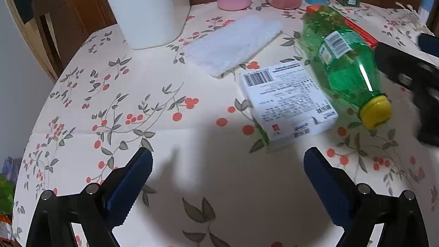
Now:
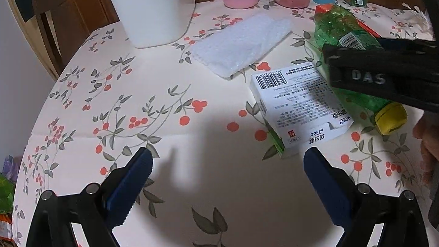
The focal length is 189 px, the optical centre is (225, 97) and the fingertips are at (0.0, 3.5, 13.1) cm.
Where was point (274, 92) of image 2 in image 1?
[261, 89]
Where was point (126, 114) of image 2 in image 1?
[123, 111]
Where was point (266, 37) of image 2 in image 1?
[256, 37]
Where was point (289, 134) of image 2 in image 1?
[273, 128]
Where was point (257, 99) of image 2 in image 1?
[245, 96]
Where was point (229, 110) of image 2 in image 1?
[219, 106]
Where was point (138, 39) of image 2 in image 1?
[135, 41]
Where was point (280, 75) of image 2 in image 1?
[267, 73]
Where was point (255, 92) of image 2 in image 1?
[243, 90]
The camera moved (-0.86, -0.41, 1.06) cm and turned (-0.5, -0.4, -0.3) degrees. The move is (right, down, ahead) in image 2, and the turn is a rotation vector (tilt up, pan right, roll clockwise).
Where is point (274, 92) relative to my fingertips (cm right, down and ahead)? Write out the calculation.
In image 1: (261, 89)
Lens distortion: too large to triangulate
Depth ≈ 15.5 cm
Right of the camera = (x - centre x) * depth / focal length = (274 - 225) * 15.5 / 189 = 4.0 cm
Down from the camera = (y - centre y) * depth / focal length = (92 - 97) * 15.5 / 189 = -0.4 cm
From the fingertips = (right, down, depth) - fingertips = (4.0, -0.4, 15.5) - (0.0, 3.5, 13.1) = (4.0, -3.9, 2.4) cm
Between the fingers? no
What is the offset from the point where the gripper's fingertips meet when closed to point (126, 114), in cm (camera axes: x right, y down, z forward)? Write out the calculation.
In image 1: (123, 111)
Lens distortion: too large to triangulate
Depth ≈ 18.3 cm
Right of the camera ≈ -10.8 cm
Down from the camera ≈ 1.9 cm
From the fingertips = (right, down, depth) - fingertips = (-10.8, 1.9, 18.3) - (0.0, 3.5, 13.1) = (-10.8, -1.6, 5.2) cm
Between the fingers? no
